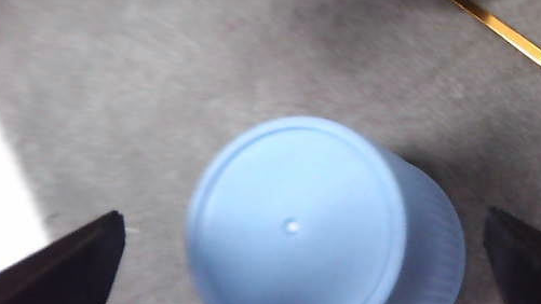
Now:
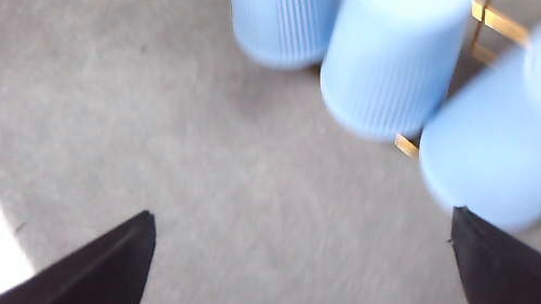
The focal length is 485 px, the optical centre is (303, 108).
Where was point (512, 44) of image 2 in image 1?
out of view
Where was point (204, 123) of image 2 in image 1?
[282, 78]
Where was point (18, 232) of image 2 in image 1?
[49, 224]
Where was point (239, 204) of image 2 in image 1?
hidden
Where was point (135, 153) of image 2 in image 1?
[190, 121]
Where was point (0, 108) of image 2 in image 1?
[32, 61]
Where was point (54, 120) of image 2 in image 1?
[92, 75]
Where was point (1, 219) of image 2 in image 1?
[30, 205]
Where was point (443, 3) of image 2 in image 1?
out of view
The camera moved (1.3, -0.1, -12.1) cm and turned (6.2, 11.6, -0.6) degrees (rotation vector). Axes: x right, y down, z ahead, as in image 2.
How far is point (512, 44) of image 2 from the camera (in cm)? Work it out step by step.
Match in image 1: out of view, so can't triangulate
Depth by eye ≈ 36.4 cm
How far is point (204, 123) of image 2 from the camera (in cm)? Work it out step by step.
Match in image 1: (282, 78)
Lens distortion: small
With the camera's turn undone = (282, 78) rotated by (-6.2, -11.6, 0.6) degrees = (181, 130)
Disparity in x = 181 − 204 = -23 px
Pixels from centre = 181 − 303 = -122 px
Depth = (focal length × move right − pixels from centre × move ahead) / disparity = (485 × 1.3 − (-122) × (-12.1)) / (-23) = (630.5 − 1476.2) / (-23) = -845.7 / (-23) = 36.8 cm
